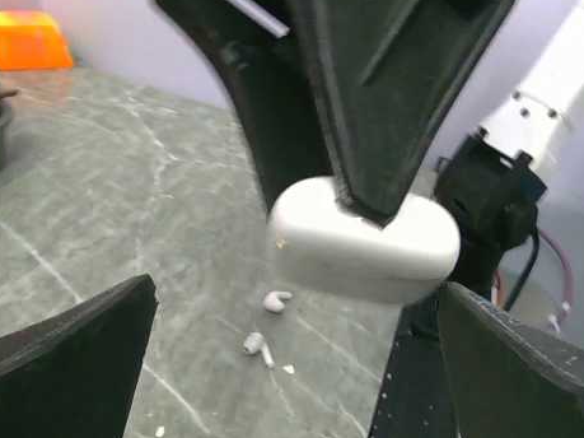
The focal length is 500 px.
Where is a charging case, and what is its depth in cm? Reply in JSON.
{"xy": [326, 248], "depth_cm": 12.1}
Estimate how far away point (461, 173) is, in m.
0.435
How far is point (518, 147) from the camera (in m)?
0.412
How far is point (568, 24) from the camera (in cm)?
40.7
